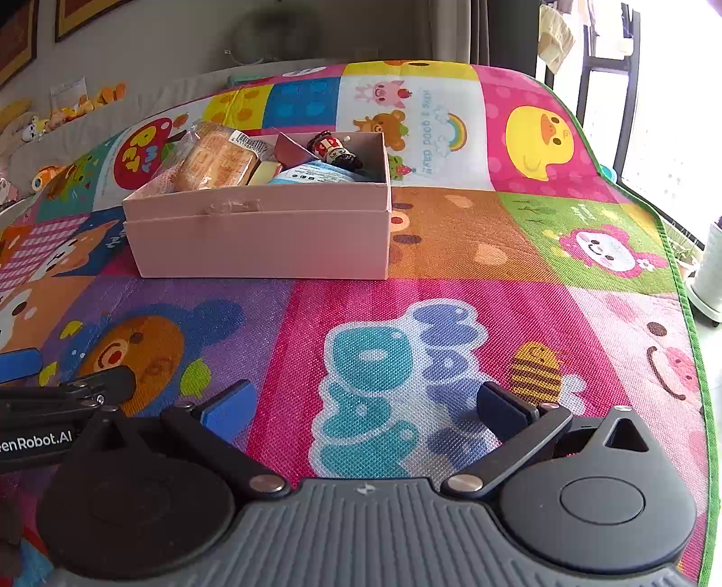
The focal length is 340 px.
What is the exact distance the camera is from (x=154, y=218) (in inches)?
7.67

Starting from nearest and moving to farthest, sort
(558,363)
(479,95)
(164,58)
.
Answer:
(558,363)
(479,95)
(164,58)

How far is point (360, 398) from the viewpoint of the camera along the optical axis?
15.2 centimetres

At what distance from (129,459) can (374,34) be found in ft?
4.317

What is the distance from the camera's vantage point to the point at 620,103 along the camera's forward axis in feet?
5.475

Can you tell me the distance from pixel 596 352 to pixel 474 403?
0.095 m

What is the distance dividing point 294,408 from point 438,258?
0.158 m

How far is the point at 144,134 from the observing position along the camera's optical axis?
393 mm

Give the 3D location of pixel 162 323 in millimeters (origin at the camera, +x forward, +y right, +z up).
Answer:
(189, -132, -12)

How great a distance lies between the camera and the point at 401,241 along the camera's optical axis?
269 mm

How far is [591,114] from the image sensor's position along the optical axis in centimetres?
209.0

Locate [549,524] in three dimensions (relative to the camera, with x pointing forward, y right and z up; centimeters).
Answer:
(4.2, 3.1, -3.8)

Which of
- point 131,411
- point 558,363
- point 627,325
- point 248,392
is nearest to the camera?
point 248,392

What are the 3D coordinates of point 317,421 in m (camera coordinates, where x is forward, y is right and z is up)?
(0.142, -0.022, -0.052)

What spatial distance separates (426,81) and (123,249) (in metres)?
0.427

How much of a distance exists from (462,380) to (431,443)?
0.040 meters

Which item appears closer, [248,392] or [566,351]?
[248,392]

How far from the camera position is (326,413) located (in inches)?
5.71

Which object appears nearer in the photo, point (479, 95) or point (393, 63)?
point (479, 95)

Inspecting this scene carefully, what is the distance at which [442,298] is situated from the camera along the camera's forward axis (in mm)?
211

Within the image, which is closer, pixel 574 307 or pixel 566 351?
pixel 566 351

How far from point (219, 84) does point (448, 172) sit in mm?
912

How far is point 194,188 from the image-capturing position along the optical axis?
20.5 centimetres
